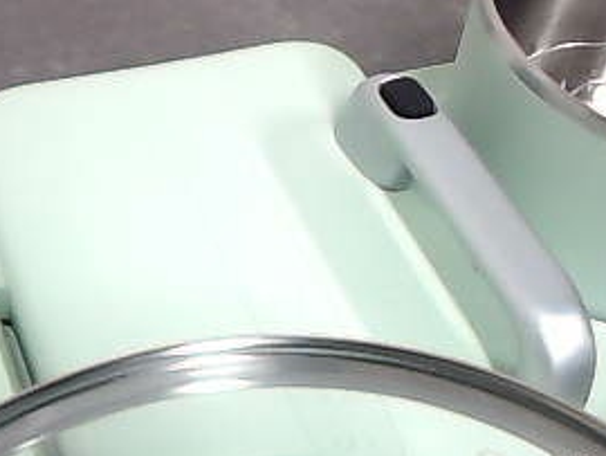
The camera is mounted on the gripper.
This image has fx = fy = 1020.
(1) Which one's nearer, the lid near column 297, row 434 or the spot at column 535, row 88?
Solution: the lid near column 297, row 434
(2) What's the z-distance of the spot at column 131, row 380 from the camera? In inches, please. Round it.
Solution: approximately 7 inches
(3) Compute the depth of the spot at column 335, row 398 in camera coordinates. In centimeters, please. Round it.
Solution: approximately 20 centimeters
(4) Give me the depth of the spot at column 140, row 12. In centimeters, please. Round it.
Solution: approximately 58 centimeters
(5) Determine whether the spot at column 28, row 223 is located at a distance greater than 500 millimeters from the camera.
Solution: nope
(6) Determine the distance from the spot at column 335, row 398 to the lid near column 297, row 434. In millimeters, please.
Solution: approximately 10 millimeters
